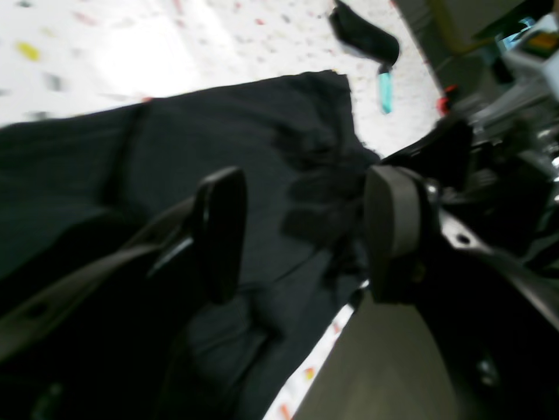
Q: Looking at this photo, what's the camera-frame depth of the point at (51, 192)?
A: About 168 millimetres from the camera.
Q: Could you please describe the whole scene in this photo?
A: A close view past two dark, blurry gripper fingers shows a large dark item spread over a pale surface with colourful specks. Other dark objects, including one with a teal part, can be seen towards the upper right, and a plain grey-brown area fills much of the lower right.
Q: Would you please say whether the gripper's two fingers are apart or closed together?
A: The two fingers are apart, with a gap between them.
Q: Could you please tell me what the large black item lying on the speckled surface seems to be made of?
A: It seems to be made of soft cloth.
